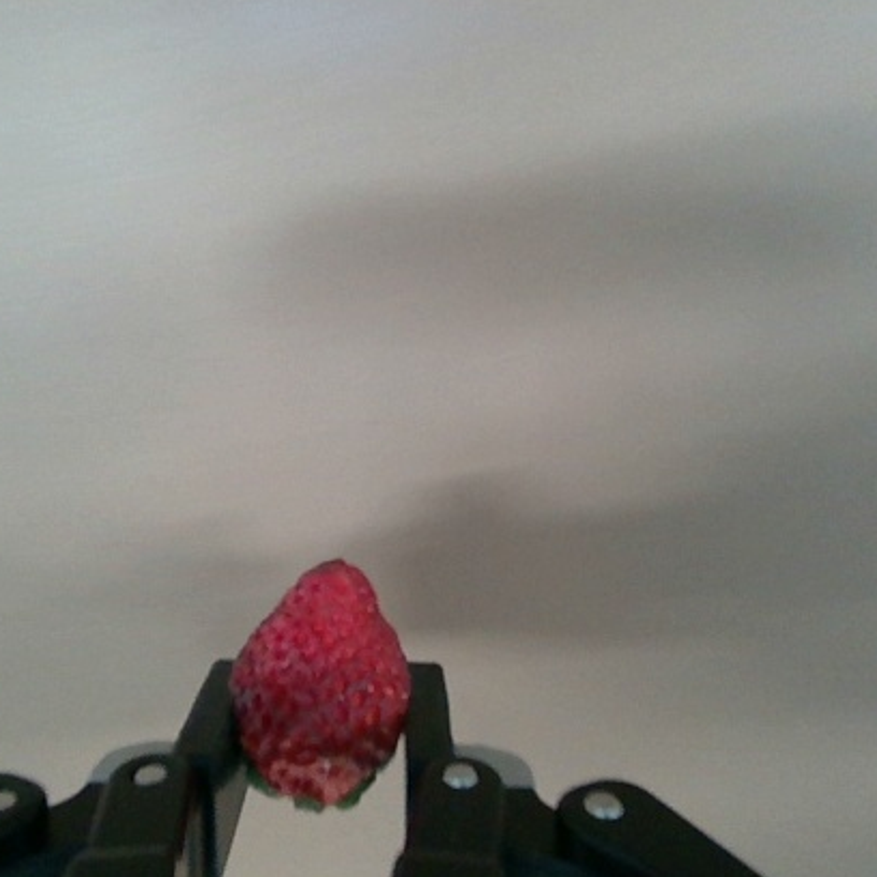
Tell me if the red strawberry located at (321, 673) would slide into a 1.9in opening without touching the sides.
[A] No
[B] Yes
B
